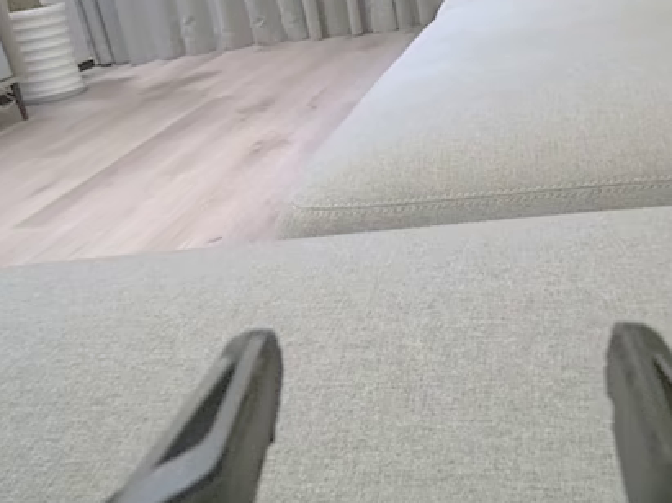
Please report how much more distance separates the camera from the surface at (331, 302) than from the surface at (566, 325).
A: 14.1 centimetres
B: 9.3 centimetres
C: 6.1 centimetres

C: 6.1 centimetres

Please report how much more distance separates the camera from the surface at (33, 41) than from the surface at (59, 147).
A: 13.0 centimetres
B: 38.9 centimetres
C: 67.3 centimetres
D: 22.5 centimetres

C: 67.3 centimetres

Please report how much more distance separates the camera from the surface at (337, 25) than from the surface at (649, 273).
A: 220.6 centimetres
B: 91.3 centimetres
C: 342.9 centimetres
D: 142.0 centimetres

C: 342.9 centimetres

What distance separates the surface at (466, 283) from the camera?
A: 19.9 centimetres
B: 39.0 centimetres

B: 39.0 centimetres

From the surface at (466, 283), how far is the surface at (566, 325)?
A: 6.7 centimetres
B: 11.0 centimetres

A: 6.7 centimetres

